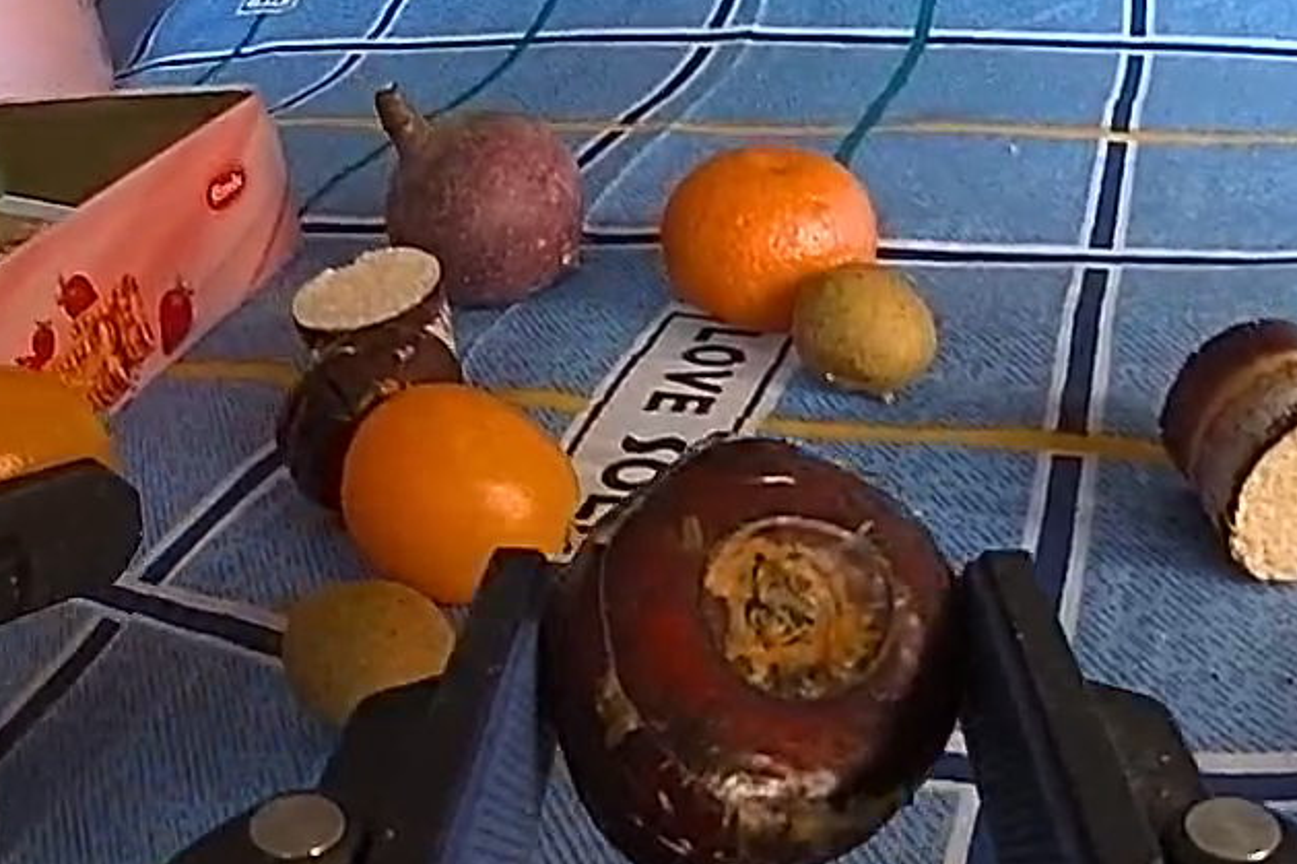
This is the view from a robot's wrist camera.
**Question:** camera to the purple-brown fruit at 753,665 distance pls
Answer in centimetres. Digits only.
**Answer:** 10.1

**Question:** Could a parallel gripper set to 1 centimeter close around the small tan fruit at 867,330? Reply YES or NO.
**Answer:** NO

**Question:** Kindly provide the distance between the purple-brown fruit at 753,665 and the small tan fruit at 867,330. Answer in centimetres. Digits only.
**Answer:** 14.8

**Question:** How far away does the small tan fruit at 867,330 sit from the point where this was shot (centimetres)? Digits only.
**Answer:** 24.5

